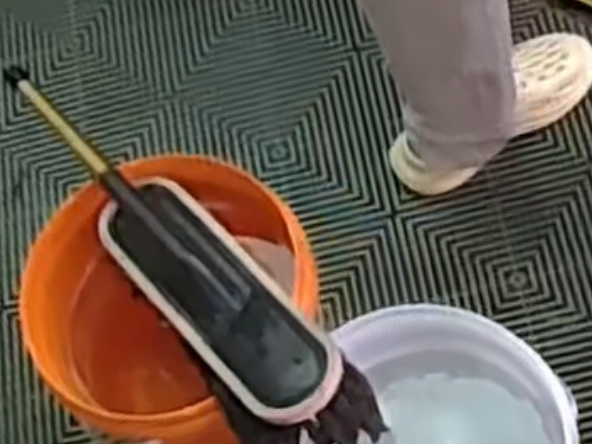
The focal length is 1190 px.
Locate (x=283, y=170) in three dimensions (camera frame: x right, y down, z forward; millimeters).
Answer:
(-17, -71, 1653)

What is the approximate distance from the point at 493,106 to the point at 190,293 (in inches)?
18.47

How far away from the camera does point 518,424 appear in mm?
1157

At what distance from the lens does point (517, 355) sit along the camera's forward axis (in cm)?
114.8

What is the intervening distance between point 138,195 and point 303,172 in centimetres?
44.3

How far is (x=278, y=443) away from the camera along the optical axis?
1116mm

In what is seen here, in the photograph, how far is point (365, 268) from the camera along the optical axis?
1.55m

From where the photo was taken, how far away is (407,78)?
4.542ft

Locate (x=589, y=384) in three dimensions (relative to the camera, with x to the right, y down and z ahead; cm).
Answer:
(35.7, 19.8, 141.7)

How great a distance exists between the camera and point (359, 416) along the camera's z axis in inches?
43.84

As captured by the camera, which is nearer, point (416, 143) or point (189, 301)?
point (189, 301)

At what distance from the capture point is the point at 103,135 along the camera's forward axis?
5.615 feet

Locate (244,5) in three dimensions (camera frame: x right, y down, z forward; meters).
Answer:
(-0.076, -0.328, 1.831)

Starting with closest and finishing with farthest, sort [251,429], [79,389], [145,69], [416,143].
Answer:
[251,429]
[79,389]
[416,143]
[145,69]

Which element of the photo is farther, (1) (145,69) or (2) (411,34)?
(1) (145,69)

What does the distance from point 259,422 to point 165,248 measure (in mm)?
208

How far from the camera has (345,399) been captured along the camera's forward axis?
110.9 centimetres

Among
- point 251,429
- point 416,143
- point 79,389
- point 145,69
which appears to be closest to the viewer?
point 251,429

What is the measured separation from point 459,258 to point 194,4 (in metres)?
0.62

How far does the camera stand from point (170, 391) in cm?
143.4

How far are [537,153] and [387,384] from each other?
1.720ft

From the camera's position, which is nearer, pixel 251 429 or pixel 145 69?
pixel 251 429

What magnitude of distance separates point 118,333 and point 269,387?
30.9 centimetres
